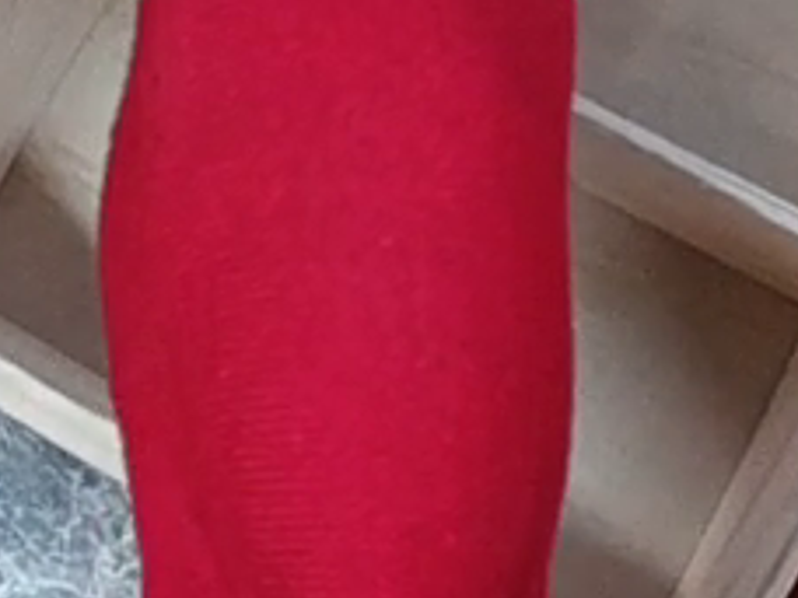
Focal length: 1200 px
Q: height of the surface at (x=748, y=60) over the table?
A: Its height is 0.0cm.
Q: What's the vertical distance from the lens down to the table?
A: The camera is at 21.4cm.
